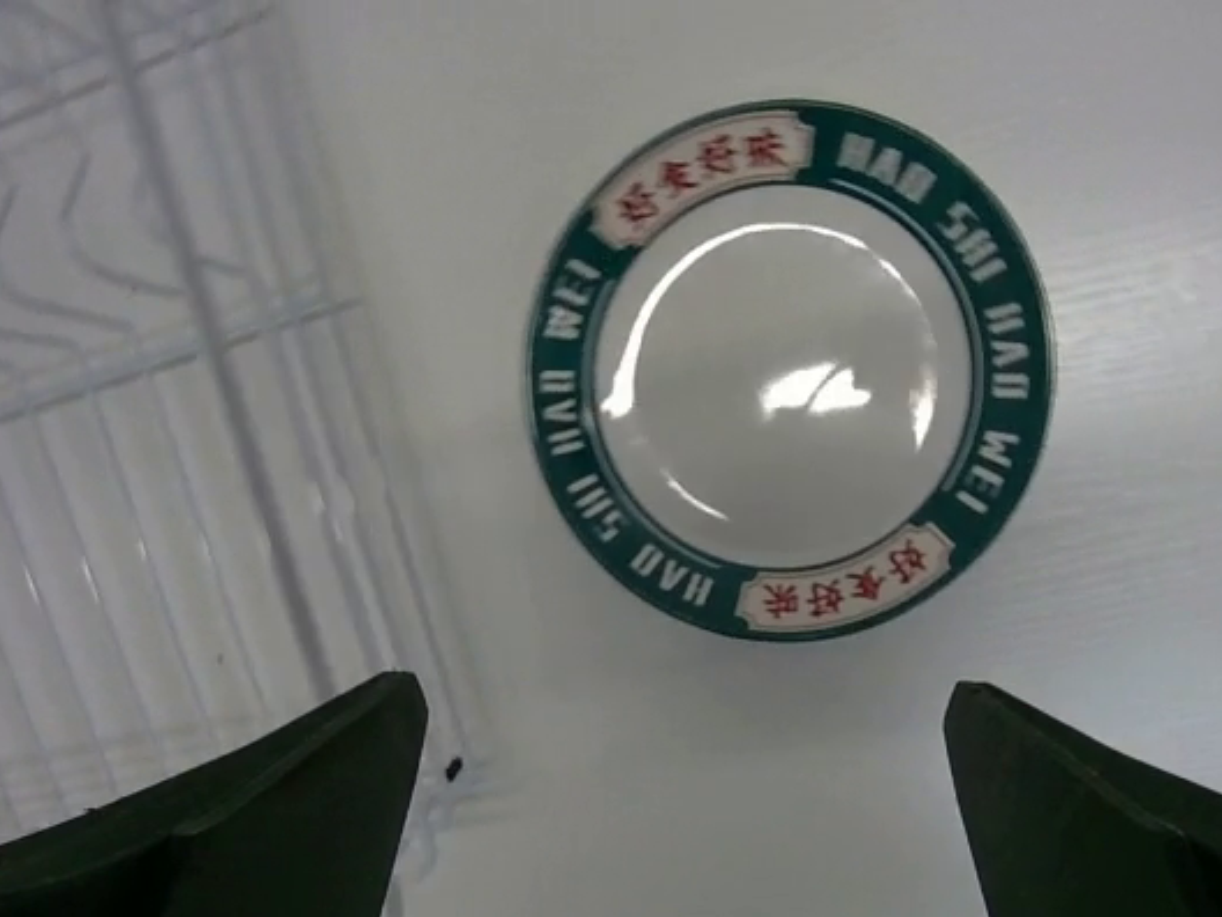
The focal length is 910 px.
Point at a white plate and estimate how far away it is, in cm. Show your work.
Position in the image: (794, 346)
Edges: (790, 103), (790, 637)
Span in the image = 637 - 103 = 534 px
Actual span ~ 17.8 cm
Distance = focal length * actual span / span in the image = 910 * 17.8 / 534 = 30.3 cm
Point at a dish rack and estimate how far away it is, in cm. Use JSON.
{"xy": [181, 545], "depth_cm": 39.0}
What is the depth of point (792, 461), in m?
0.326
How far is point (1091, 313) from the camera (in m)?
0.296
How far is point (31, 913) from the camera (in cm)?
6.2
